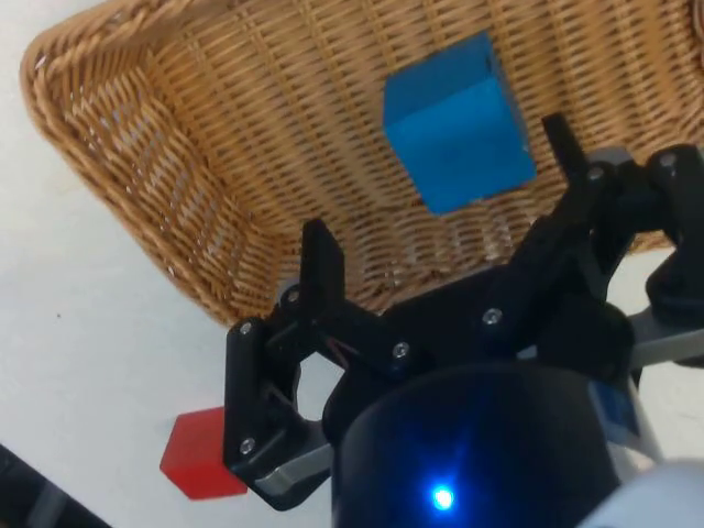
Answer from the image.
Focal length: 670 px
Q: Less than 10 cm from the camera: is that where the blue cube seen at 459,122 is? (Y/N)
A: N
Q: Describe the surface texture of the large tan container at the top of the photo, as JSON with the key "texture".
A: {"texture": "woven wicker"}
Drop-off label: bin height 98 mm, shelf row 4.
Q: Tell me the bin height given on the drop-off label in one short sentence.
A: The bin height is 98 mm.
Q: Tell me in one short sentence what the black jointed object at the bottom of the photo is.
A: It is a robot gripper.
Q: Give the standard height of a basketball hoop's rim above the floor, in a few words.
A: 10 feet (about 3.05 m).
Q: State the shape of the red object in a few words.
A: A cube.
